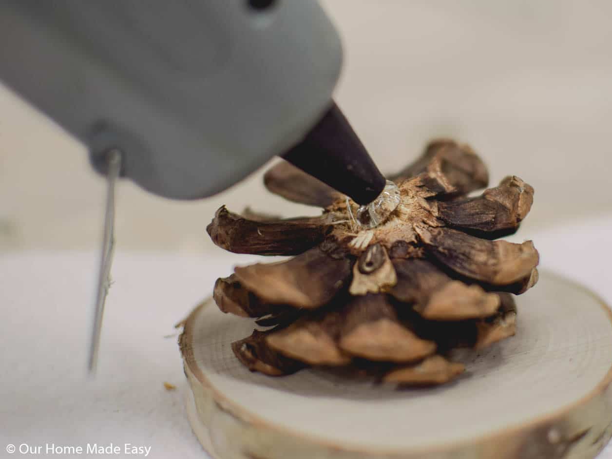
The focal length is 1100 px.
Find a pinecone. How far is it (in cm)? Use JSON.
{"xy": [382, 271], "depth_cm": 19.1}
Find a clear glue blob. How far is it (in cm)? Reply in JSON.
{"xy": [376, 208], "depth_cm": 20.4}
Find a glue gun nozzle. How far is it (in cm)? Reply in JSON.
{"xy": [337, 158], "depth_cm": 19.1}
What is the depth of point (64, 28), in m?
0.17
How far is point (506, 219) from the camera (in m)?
0.21
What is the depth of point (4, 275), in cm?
25.9
